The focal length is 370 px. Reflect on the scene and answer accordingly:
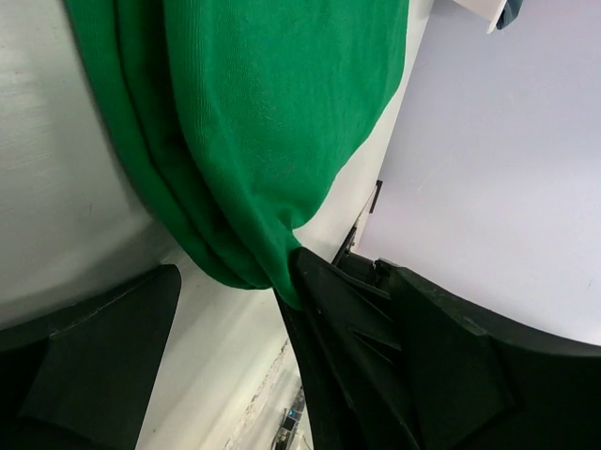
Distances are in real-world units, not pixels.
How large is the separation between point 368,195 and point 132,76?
2.428ft

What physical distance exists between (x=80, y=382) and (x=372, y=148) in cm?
56.5

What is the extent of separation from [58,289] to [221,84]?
0.237 ft

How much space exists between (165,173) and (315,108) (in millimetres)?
85

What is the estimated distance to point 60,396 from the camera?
0.07 m

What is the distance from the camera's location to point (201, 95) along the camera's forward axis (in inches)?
3.75

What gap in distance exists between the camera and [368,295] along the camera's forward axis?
0.530 ft

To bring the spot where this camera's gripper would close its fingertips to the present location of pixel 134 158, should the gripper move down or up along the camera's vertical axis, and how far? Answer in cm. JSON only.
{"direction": "up", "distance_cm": 3.7}

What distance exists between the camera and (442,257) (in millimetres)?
961

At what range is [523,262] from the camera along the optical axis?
0.88 meters

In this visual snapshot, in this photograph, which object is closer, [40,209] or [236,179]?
[40,209]

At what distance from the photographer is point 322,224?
42.9 cm

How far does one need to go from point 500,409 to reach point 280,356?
431mm

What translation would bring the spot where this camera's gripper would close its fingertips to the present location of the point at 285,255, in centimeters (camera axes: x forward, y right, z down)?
(-0.4, 0.1, -0.7)

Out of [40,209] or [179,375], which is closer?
[40,209]

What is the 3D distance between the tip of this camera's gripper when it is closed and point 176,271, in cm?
4.4

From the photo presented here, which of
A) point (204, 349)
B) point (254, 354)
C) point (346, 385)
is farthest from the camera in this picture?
point (254, 354)

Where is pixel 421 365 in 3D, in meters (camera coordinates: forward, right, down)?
(0.113, 0.039, 0.042)

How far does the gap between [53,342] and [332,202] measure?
380mm

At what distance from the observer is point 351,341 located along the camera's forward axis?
13.5 centimetres

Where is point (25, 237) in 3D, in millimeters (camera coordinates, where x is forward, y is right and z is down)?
(84, -63, 2)

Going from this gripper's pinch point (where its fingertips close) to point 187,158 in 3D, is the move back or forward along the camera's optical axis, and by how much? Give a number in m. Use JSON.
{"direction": "back", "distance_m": 0.039}

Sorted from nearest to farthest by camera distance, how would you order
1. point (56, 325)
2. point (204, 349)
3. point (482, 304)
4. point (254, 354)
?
point (56, 325)
point (204, 349)
point (254, 354)
point (482, 304)

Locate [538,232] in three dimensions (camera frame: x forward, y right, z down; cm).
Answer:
(83.8, 55.8, 0.3)

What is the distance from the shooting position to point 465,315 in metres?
0.09

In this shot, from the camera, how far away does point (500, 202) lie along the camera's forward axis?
0.84 m
